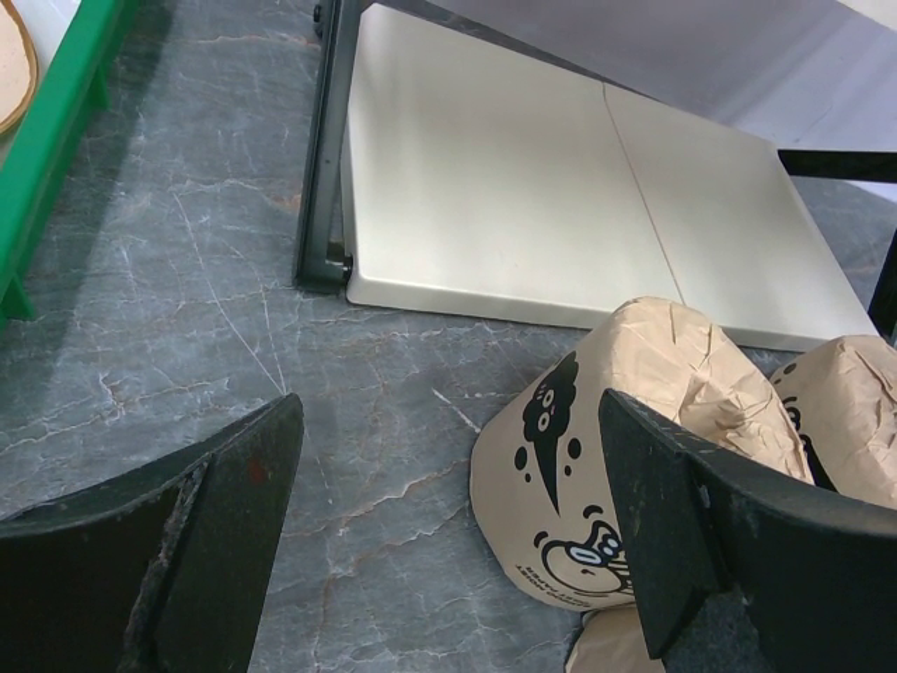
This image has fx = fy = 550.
Side offset from my fingertips to the tan paper-wrapped paper towel roll at (x=540, y=491)?
A. right by 1.4 inches B. left by 1.4 inches
A
Ignoring left-right and up-down, how far ahead of the fingers along the gripper's pointing direction is the tan paper-wrapped paper towel roll at (x=540, y=491)?
0.5 inches
Tell me the gap between the fingertips and the printed tan roll at (x=608, y=645).
A. 11.4 inches B. 6.3 inches
B
